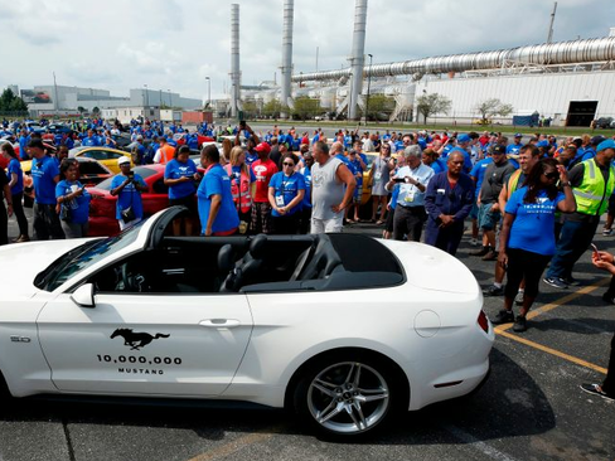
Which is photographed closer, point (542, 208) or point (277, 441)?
point (277, 441)

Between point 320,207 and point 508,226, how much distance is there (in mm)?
2161

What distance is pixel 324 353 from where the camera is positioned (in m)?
2.88

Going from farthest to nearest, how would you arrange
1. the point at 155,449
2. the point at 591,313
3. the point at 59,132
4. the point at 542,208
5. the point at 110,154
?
1. the point at 59,132
2. the point at 110,154
3. the point at 591,313
4. the point at 542,208
5. the point at 155,449

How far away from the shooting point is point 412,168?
21.0 feet

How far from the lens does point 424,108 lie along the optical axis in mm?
75671

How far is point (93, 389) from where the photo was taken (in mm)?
2844

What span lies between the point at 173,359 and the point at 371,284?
4.53 ft

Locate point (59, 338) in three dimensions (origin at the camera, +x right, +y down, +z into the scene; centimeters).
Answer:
(-161, 70, 272)

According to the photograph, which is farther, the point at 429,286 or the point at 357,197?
the point at 357,197

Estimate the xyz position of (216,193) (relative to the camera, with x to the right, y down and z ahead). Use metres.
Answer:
(-1.11, -0.45, 5.26)

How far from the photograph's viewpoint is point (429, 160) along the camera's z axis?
673cm

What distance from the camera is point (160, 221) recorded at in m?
3.36

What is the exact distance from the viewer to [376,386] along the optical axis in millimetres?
3040

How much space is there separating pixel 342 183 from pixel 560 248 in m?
2.99

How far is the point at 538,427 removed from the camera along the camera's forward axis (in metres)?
3.38

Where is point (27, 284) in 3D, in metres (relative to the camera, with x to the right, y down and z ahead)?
(-1.99, 0.38, 2.92)

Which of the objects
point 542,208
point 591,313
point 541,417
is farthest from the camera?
point 591,313

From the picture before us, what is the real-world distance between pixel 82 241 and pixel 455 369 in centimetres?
346

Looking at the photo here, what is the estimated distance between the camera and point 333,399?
303 centimetres

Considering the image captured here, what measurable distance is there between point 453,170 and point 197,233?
401 centimetres

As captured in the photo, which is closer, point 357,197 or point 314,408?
point 314,408

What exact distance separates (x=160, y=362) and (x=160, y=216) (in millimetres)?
1186
